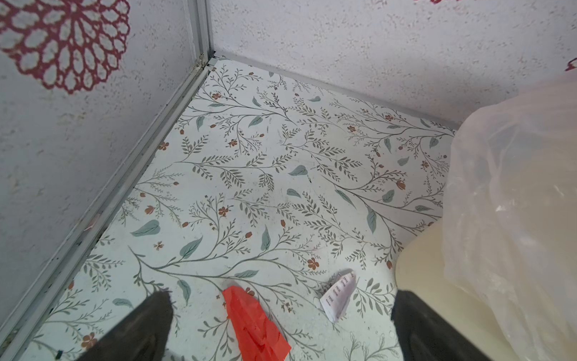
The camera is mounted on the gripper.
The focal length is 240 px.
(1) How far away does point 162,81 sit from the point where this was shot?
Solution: 444 millimeters.
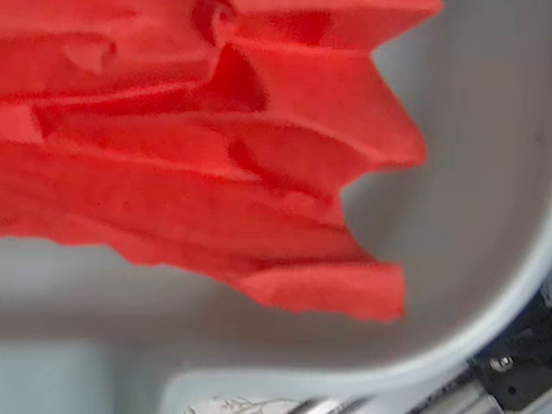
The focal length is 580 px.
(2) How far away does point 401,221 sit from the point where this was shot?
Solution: 95 millimeters.
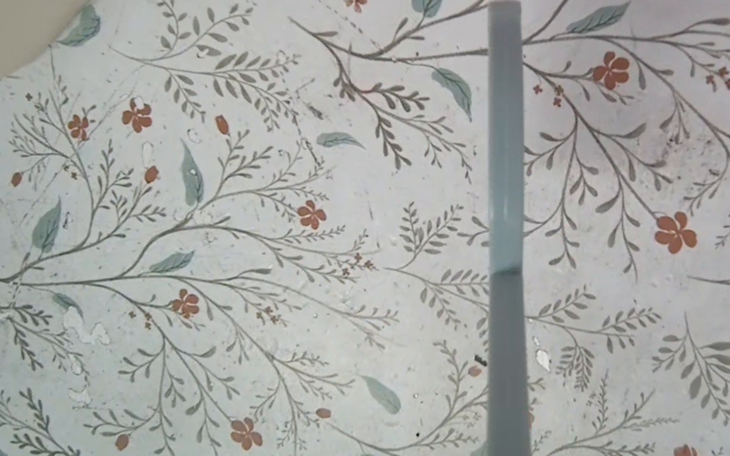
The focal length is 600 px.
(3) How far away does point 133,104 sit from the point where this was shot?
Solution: 348 millimeters.
